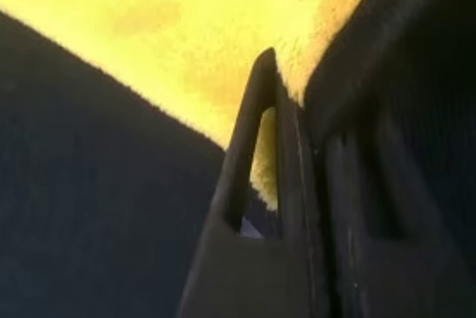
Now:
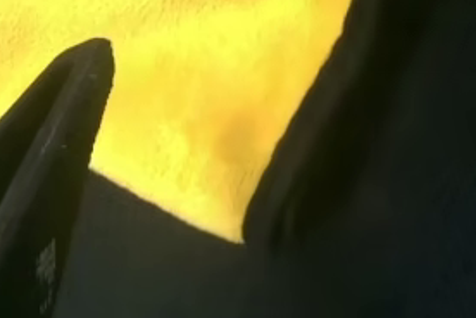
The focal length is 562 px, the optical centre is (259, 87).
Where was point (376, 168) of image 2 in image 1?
out of view
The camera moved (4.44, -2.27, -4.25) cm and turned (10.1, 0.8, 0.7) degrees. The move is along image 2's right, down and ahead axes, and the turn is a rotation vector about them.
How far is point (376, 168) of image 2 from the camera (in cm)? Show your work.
Same point in image 1: out of view, so can't triangulate
Depth by eye ~ 17.4 cm
